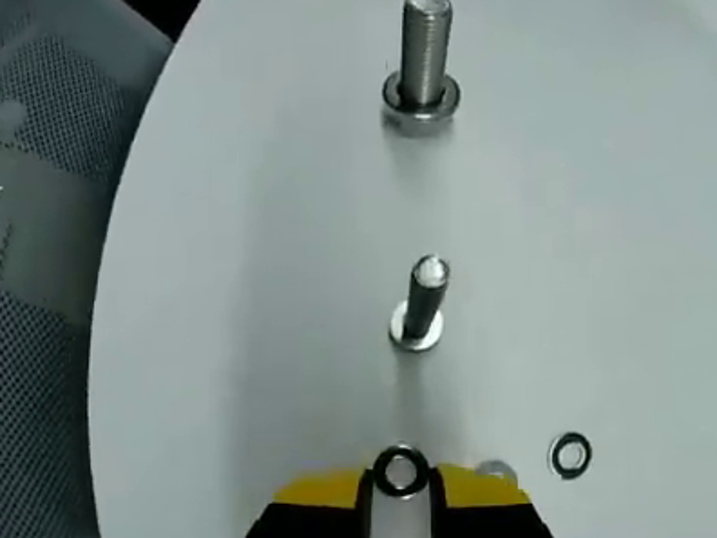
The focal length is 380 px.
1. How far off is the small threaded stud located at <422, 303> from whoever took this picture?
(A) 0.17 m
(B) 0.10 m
B
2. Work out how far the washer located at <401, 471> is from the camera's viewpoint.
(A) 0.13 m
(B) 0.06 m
A
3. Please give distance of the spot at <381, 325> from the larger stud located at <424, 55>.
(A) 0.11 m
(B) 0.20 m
A
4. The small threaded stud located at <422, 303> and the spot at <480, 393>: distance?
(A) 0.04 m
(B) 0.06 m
B
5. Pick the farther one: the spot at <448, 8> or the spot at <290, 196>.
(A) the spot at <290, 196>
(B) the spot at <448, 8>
A
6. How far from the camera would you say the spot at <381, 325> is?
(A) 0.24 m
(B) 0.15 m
B
